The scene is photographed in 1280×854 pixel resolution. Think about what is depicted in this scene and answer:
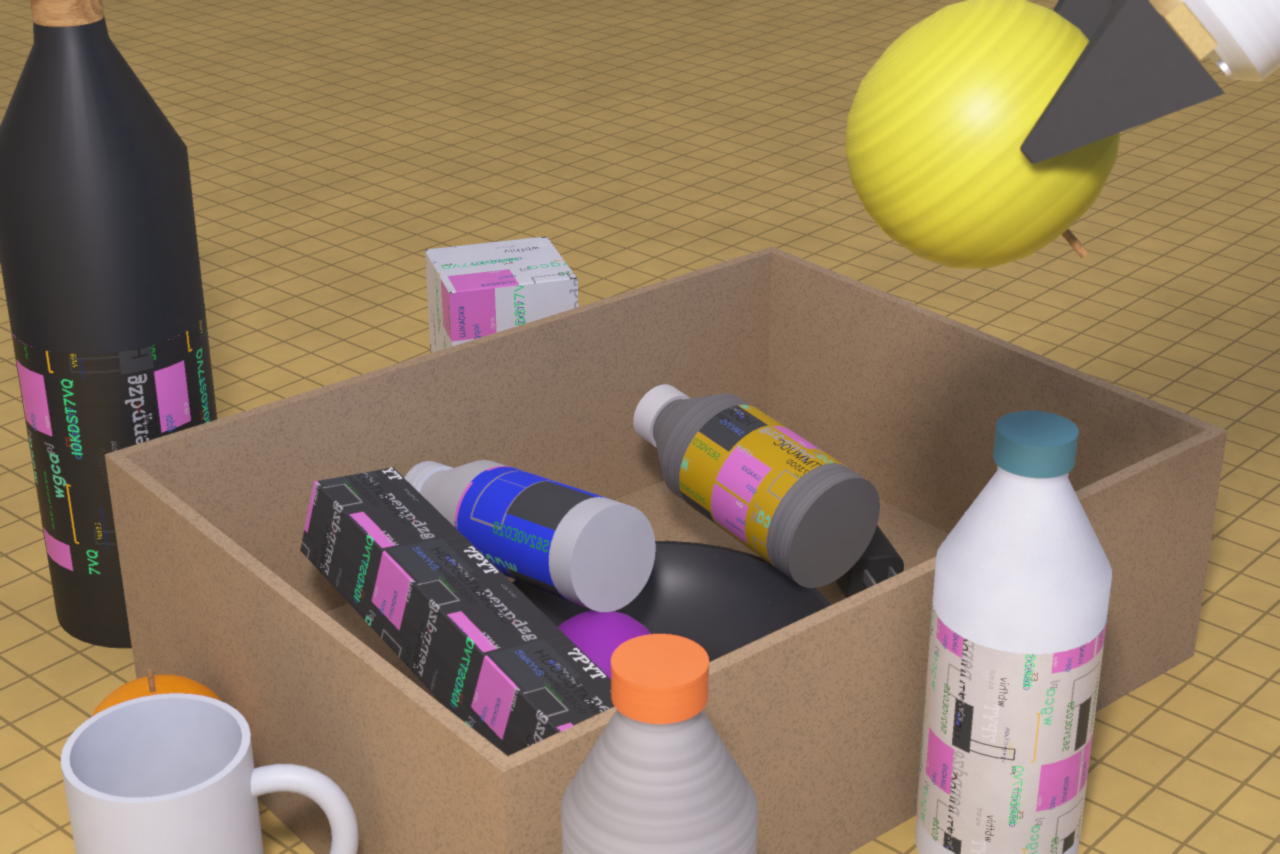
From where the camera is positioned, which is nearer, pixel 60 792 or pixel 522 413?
pixel 60 792

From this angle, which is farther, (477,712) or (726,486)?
(726,486)

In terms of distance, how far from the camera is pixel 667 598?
0.924 metres

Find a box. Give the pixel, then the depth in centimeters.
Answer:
[449, 611], 77.7 centimeters

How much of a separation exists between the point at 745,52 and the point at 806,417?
2.887 ft

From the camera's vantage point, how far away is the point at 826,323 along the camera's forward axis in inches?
41.13

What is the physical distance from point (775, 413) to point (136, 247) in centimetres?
40.2

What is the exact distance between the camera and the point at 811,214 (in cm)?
146.7

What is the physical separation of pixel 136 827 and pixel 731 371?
0.494 m

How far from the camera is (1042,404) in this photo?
938 mm

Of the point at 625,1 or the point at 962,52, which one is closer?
the point at 962,52

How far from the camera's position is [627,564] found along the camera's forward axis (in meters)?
0.839

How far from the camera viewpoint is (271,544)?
35.89 inches

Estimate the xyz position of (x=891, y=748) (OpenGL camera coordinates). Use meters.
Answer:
(0.102, -0.130, -0.778)

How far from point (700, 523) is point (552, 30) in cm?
104.5

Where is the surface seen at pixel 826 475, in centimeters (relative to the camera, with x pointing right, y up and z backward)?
(8.5, -2.2, -87.0)

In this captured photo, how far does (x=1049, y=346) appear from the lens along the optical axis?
124.3cm

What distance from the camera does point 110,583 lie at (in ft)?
2.978
